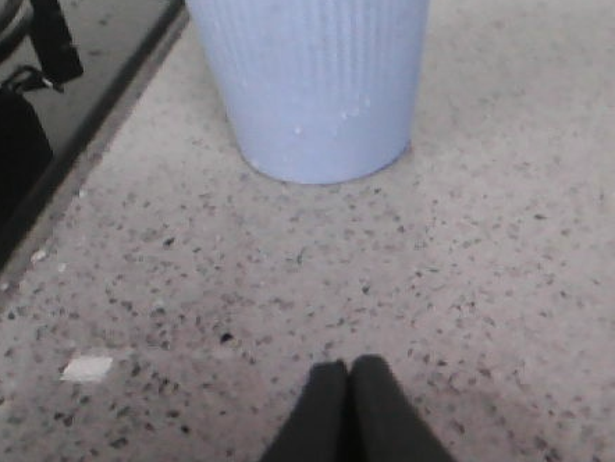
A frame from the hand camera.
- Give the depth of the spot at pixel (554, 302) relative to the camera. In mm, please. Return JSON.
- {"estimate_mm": 160}
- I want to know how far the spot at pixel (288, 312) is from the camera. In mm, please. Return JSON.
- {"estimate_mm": 168}
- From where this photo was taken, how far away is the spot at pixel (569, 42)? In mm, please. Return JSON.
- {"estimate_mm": 260}
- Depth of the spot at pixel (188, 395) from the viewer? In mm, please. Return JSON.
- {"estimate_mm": 152}
